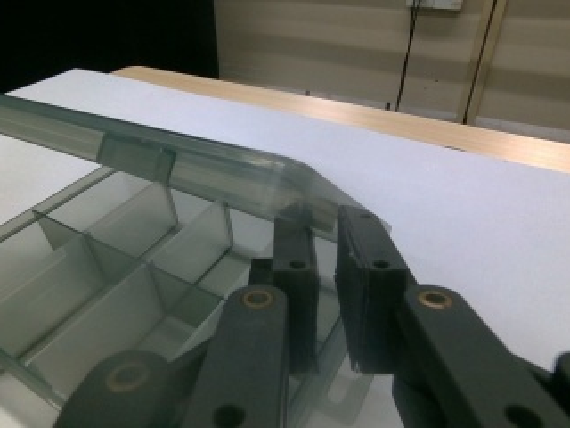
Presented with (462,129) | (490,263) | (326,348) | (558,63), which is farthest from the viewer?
(558,63)

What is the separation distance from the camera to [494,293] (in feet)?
0.721

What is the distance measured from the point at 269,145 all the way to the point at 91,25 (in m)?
0.809

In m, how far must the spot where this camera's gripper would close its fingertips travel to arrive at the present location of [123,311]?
0.121

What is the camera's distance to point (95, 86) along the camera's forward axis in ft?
1.719

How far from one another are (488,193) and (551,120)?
1247 millimetres

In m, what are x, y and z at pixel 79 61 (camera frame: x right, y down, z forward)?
(-0.491, -0.364, 0.922)

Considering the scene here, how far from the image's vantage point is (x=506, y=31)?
46.32 inches

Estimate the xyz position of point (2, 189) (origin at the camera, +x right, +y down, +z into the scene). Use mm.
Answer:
(-238, -20, 326)

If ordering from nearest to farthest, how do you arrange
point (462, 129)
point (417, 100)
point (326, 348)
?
1. point (326, 348)
2. point (462, 129)
3. point (417, 100)

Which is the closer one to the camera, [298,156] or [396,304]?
[396,304]

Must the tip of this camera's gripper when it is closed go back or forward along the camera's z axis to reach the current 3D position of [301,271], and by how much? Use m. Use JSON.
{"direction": "back", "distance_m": 0.036}

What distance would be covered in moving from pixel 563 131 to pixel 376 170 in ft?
4.218

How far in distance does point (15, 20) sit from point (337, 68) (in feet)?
3.391

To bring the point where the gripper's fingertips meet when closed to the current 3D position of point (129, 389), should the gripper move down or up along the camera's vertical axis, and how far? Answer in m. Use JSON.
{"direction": "down", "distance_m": 0.017}

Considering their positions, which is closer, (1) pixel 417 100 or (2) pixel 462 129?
(2) pixel 462 129

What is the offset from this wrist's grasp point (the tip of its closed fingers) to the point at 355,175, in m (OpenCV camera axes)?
(0.049, -0.038, 0.210)

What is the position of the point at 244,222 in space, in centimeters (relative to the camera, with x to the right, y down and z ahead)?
(-2.5, 0.5, 24.3)

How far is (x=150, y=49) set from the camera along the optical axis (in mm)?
1102

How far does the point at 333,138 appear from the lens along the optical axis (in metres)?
0.376

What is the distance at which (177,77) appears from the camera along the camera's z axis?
1.974 feet

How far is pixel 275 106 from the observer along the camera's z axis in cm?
50.0

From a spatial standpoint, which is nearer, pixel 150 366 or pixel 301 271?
pixel 150 366

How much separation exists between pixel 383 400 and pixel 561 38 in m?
1.369

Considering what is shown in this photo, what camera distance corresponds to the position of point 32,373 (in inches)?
5.85

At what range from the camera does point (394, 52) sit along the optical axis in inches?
53.16

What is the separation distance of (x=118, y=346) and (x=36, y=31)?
891 millimetres
